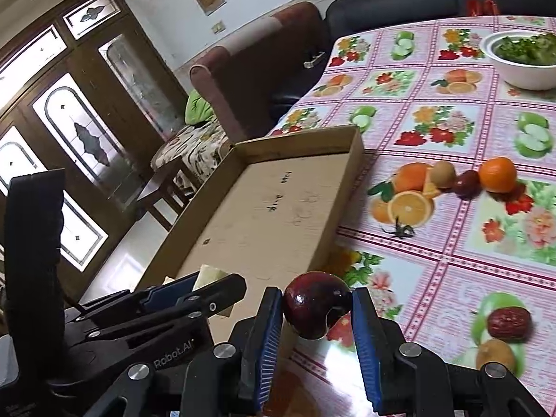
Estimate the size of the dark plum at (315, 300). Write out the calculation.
Physical size ≈ 2.9 cm
Opposite edges: (291, 325), (339, 277)
Apparent size = √((339 − 291)² + (325 − 277)²) = 68 px
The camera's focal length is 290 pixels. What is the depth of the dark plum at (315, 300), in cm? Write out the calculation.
Distance from the camera = focal length × physical size / apparent size = 290 × 2.9 / 68 = 12.4 cm
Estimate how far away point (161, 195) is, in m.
1.62
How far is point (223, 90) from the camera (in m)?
1.25
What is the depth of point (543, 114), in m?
0.25
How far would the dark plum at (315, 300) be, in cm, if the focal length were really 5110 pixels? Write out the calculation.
Distance from the camera = focal length × physical size / apparent size = 5110 × 2.9 / 68 = 217.9 cm
